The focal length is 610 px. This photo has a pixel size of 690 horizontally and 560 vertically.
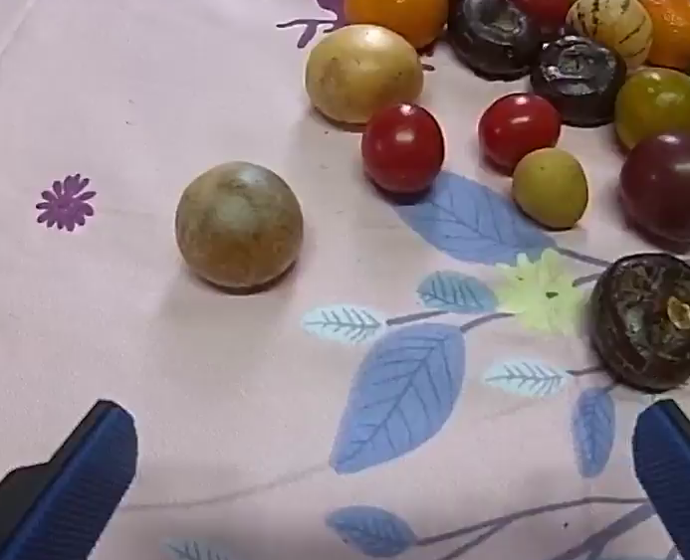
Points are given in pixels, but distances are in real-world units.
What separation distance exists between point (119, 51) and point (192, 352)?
0.560 ft

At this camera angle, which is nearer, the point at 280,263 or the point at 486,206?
the point at 280,263

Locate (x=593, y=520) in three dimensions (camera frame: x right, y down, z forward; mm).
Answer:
(65, 65, 145)

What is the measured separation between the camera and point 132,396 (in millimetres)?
171

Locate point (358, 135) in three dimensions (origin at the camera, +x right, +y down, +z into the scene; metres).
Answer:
(0.005, -0.056, 0.234)

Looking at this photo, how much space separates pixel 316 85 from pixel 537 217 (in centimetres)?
9.7

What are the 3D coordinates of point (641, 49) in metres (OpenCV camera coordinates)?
(0.130, -0.100, 0.232)

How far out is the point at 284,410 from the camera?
16.9cm

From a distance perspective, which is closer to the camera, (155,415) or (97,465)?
(97,465)

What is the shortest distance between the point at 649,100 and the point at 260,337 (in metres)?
0.164

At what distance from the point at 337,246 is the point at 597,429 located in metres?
0.102

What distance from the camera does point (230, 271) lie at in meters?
0.180

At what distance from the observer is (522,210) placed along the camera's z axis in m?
0.211

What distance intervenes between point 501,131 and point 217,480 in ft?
0.491

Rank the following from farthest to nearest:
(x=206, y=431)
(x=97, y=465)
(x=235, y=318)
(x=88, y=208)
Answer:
(x=88, y=208) > (x=235, y=318) > (x=206, y=431) > (x=97, y=465)

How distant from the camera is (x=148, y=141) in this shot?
23.3 centimetres

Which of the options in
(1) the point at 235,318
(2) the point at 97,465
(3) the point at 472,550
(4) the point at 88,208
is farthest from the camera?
(4) the point at 88,208

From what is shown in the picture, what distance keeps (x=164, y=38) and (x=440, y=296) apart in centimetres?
18.9

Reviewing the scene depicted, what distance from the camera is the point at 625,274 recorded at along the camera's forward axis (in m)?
0.169

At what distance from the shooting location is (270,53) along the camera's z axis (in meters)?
0.265

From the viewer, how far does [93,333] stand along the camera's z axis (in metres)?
0.183

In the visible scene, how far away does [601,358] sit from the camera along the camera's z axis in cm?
17.4
